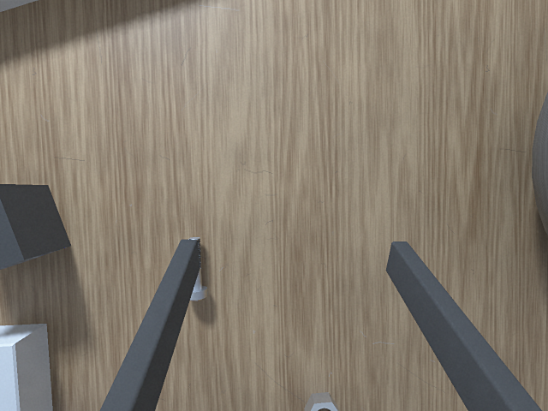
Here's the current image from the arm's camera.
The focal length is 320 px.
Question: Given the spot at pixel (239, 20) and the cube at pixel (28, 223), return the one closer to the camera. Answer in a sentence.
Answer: The cube at pixel (28, 223) is closest.

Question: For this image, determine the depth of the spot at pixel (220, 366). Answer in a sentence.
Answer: It's about 0.170 m away.

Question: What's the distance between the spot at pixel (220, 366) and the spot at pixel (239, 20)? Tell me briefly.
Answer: Somewhere around 0.182 m.

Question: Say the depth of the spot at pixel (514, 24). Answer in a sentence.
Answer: That's 0.169 m.

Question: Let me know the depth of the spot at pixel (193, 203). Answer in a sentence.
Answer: I'd estimate 0.165 m.

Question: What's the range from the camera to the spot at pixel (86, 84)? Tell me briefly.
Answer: Somewhere near 0.160 m.

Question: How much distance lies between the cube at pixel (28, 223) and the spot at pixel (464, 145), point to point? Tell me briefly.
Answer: Estimated: 0.217 m.

